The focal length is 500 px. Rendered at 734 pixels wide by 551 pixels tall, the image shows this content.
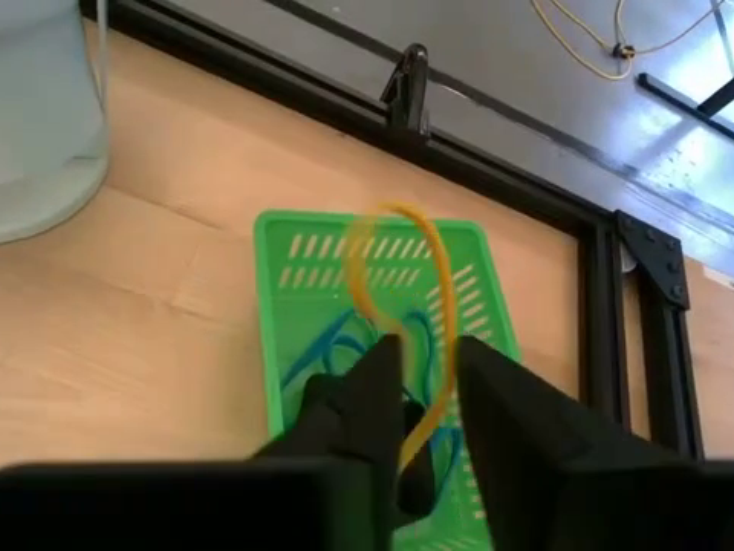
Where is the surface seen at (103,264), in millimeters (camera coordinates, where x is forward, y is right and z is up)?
(233, -121, 5)

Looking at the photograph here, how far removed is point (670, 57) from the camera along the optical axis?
2.421m

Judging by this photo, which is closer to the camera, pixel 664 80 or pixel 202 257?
pixel 202 257

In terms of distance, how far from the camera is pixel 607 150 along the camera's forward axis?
1.906 meters

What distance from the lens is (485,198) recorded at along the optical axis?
0.340m

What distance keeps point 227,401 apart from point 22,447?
7.6 cm

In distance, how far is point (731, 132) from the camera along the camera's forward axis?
2332 millimetres

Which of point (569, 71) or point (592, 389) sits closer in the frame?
point (592, 389)

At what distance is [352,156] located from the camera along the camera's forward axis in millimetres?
314

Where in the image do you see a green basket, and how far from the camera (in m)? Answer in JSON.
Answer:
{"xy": [302, 264], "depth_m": 0.237}

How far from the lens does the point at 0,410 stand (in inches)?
7.71

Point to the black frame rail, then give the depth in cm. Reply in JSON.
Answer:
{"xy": [511, 173], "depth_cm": 33.2}

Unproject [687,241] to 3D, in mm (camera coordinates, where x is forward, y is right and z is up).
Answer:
(1847, 1228, 132)

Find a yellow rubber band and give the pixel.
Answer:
(431, 283)

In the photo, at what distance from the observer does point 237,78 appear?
11.94 inches

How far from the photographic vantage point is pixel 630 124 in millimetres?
2053

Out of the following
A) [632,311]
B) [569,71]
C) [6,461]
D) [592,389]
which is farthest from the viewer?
[569,71]

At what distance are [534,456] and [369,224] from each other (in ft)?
0.545

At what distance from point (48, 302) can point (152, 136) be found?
10.3 cm

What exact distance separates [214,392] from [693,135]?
2.622 meters
